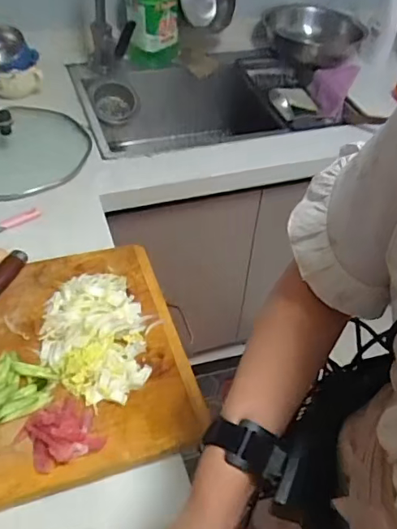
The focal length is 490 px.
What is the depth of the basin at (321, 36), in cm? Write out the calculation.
Edges: (262, 16), (359, 46)
Actual size ≈ 27.1 cm
Size in the image = √((359 - 262)² + (46 - 16)²) = 102 px
Distance = focal length · actual size / size in the image = 490 · 27.1 / 102 = 130.2 cm
